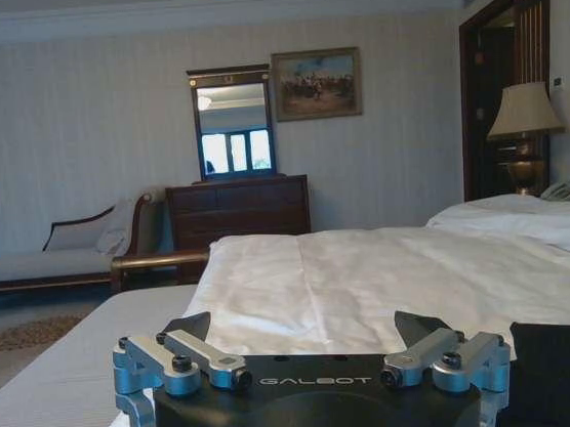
(1) What distance is the point at (x=193, y=135) from the camera at?
Solution: Looking through the camera, the point at (x=193, y=135) is about 12.2 ft away.
(2) Guess how far the point at (x=205, y=243) is from the lens.
Solution: In camera coordinates, the point at (x=205, y=243) has a depth of 11.0 ft.
(3) How far off is the point at (x=414, y=103) from whoever took this picture?
Solution: The point at (x=414, y=103) appears at a camera distance of 12.6 ft.
(4) Please tell me the depth of the point at (x=480, y=3) as seen from the camera.
Solution: Looking through the camera, the point at (x=480, y=3) is about 11.2 ft away.
